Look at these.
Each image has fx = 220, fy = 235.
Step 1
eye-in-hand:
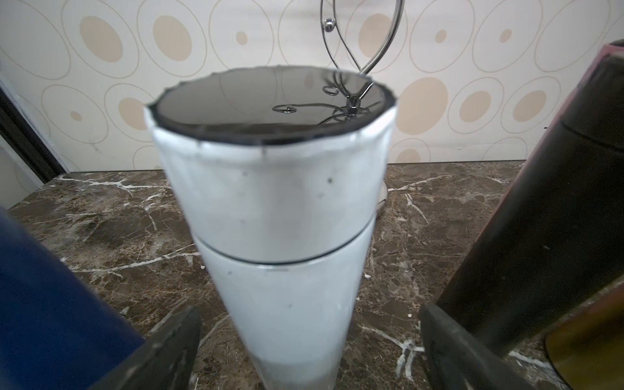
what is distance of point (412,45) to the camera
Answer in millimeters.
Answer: about 373 mm
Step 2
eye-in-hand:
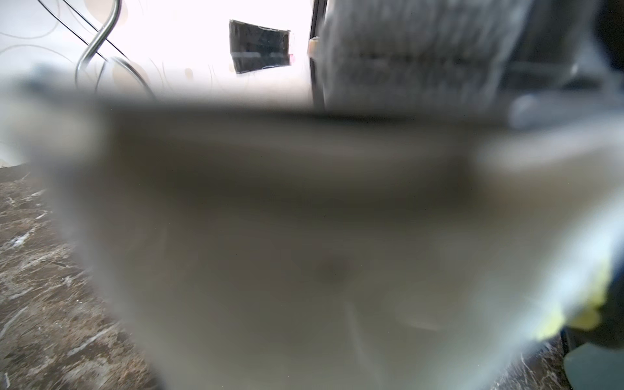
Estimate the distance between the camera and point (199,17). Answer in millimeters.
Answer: about 477 mm
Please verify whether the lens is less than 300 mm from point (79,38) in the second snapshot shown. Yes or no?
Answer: no
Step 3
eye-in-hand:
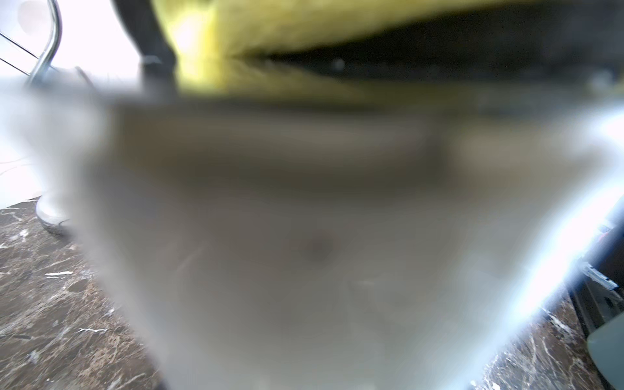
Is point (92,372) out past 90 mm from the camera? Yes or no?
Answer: yes
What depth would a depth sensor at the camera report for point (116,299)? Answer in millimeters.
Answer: about 230 mm
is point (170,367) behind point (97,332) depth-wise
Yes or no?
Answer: no
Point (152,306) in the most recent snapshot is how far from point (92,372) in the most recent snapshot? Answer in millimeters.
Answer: about 71 mm
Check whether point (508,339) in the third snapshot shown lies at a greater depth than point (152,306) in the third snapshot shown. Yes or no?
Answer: yes
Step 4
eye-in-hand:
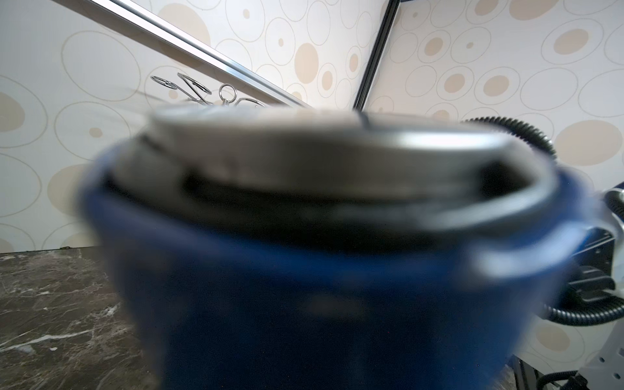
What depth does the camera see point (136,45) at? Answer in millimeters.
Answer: about 410 mm
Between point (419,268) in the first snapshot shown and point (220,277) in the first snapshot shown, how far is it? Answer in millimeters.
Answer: about 276 mm
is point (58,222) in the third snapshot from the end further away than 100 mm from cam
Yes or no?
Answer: yes
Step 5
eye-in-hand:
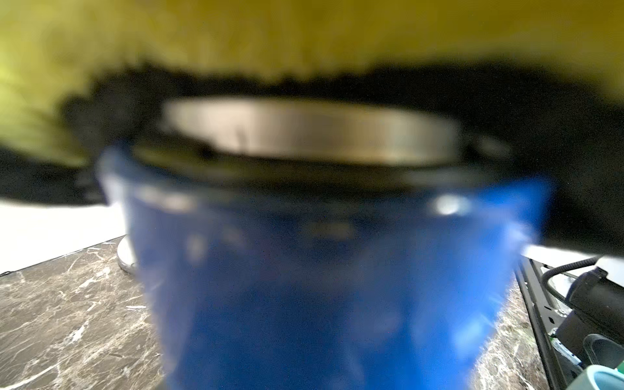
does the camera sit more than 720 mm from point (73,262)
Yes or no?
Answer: no
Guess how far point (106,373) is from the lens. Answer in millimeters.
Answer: about 245 mm
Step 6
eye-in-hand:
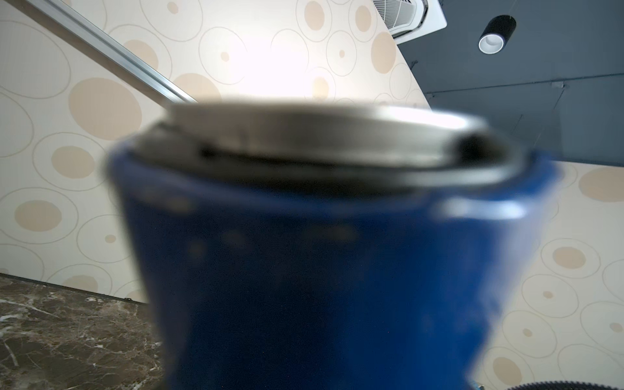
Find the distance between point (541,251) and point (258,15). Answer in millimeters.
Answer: about 963 mm
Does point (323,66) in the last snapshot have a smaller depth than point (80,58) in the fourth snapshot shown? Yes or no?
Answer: no
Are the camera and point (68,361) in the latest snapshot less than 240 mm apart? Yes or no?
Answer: no
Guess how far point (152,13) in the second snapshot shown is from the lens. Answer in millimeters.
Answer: about 420 mm
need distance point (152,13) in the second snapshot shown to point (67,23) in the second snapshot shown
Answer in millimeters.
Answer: about 131 mm
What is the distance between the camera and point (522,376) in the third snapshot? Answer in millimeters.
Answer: about 201 mm
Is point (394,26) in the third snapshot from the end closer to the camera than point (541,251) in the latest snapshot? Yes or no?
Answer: no
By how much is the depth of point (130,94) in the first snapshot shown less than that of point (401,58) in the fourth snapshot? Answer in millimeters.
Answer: 433 mm
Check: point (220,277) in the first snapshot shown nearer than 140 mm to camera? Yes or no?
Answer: yes
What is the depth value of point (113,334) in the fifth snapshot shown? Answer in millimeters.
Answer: about 281 mm
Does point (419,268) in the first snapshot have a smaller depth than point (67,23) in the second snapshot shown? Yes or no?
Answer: yes
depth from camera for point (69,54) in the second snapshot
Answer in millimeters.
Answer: about 365 mm
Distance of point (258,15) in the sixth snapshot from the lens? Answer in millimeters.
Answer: about 496 mm
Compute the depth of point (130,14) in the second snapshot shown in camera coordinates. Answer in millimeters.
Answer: about 398 mm
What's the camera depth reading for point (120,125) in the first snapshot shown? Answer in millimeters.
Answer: about 429 mm
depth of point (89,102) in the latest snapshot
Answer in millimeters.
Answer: about 400 mm
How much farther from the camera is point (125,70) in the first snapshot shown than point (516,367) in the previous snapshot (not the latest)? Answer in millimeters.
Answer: 53 mm
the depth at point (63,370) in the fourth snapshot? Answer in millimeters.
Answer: about 248 mm
